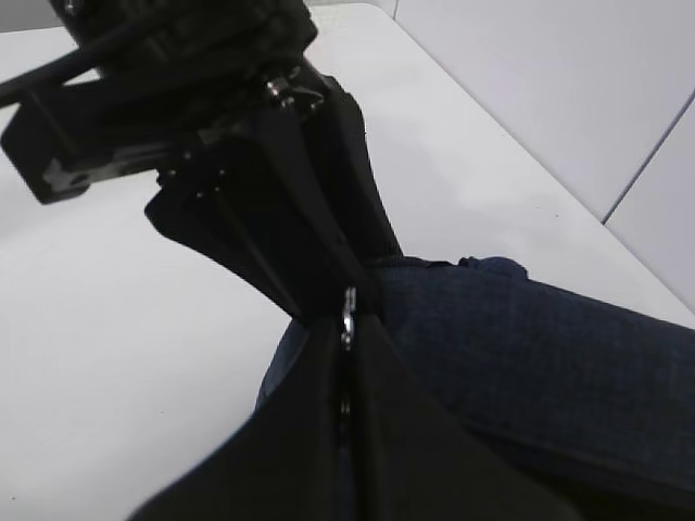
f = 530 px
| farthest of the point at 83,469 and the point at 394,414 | the point at 83,469 |
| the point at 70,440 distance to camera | 320 mm |
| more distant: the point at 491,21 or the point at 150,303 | the point at 491,21 |
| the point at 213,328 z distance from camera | 381 mm |
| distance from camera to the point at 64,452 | 316 mm |
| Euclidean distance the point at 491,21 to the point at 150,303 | 474 mm |
